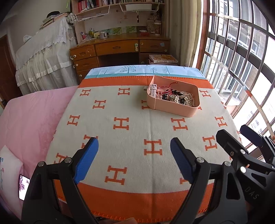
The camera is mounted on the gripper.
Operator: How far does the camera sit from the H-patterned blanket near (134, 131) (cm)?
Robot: Depth: 28.6 cm.
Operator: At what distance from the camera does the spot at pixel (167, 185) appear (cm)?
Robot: Approximately 18.3 cm.
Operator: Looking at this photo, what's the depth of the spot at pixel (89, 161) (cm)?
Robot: It's about 8.3 cm away.
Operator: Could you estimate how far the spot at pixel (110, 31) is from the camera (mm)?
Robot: 1283 mm or so.
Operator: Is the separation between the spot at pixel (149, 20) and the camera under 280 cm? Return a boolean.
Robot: True
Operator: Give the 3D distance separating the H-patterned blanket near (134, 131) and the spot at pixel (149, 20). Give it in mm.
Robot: About 1593 mm apart.
